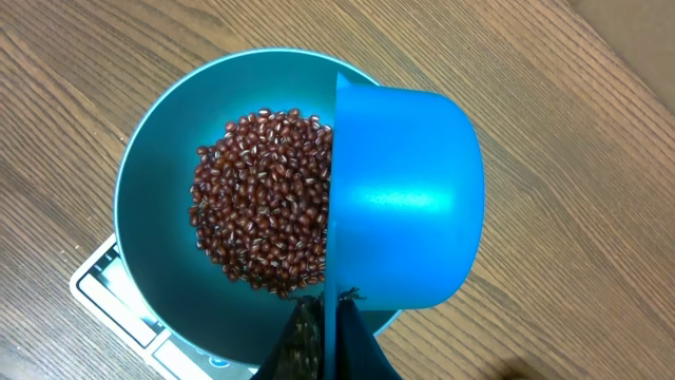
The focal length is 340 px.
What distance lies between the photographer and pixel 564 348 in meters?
0.306

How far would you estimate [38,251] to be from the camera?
9.84 inches

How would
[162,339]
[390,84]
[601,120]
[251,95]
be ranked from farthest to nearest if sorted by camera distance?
[601,120] > [390,84] > [162,339] > [251,95]

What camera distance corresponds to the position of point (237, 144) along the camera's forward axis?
0.725ft

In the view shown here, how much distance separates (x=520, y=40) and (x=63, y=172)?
40.2 centimetres

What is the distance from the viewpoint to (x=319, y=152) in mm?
227

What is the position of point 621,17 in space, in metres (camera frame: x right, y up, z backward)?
(0.260, 0.155, -0.308)

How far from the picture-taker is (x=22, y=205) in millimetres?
250

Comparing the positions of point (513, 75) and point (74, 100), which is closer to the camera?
point (74, 100)

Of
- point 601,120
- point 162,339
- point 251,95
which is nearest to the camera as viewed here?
point 251,95

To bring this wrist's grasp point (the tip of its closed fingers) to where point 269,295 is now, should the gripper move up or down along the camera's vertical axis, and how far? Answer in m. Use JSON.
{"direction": "down", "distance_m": 0.036}

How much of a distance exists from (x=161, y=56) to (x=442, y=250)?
26.7cm

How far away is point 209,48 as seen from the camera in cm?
27.6

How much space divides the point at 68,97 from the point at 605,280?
0.485 meters

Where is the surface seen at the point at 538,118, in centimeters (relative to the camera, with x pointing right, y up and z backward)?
(18.8, 6.4, -31.4)

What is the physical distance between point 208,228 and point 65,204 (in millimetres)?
126

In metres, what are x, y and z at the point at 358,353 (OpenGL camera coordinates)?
(0.004, -0.030, -0.062)

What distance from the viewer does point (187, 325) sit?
17.4cm

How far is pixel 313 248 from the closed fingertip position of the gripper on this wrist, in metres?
0.130

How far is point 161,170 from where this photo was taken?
19.3 cm

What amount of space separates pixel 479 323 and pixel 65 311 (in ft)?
1.078

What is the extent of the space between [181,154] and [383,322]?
0.150 m

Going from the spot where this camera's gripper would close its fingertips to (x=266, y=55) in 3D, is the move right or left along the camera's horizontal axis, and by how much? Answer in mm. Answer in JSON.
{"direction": "left", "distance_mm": 36}

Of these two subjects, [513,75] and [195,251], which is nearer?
[195,251]

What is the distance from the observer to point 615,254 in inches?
12.52

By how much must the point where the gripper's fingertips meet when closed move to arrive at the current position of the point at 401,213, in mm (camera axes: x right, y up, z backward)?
(21, 27, -10)
